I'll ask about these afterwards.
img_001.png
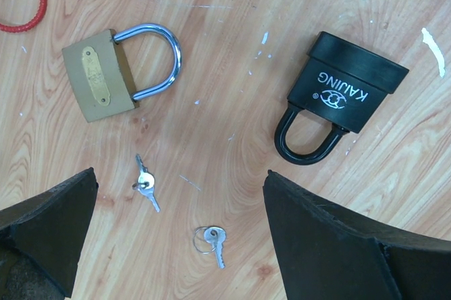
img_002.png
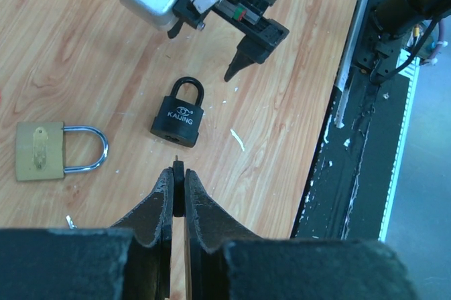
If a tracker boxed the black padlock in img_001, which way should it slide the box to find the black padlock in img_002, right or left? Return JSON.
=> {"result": "left"}
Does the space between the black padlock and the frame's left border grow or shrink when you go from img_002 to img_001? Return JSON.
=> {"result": "grow"}
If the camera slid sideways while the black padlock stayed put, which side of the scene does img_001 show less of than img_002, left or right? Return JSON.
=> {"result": "right"}
